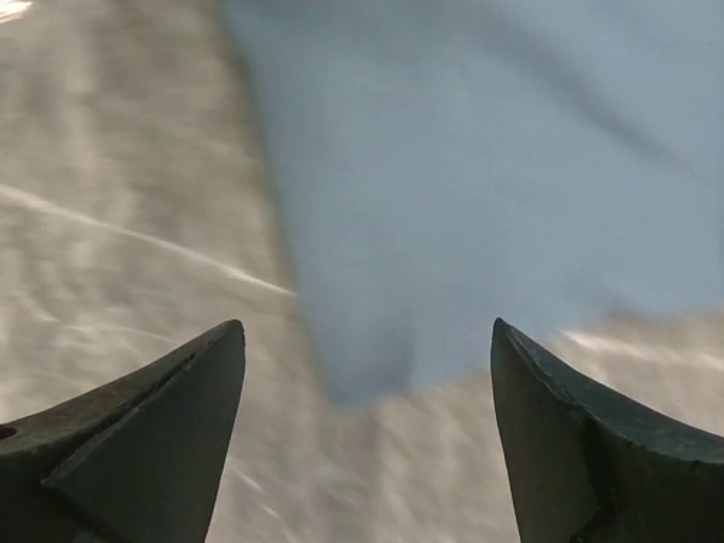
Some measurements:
How much distance separates the camera from the point at column 666, row 130?
[A] 46.2 cm [B] 88.0 cm [C] 24.2 cm
Answer: [C] 24.2 cm
Order the point at column 449, row 475 and the point at column 240, row 54 by distance to the camera: which is closest?
[A] the point at column 240, row 54 [B] the point at column 449, row 475
Answer: [A] the point at column 240, row 54
Compare the point at column 679, row 207 with the point at column 406, row 76: which one is closer to the camera?
[A] the point at column 406, row 76 [B] the point at column 679, row 207
Answer: [A] the point at column 406, row 76
Let me know the depth of the point at column 398, row 285.
[A] 10.4 cm [B] 22.9 cm
Answer: [B] 22.9 cm
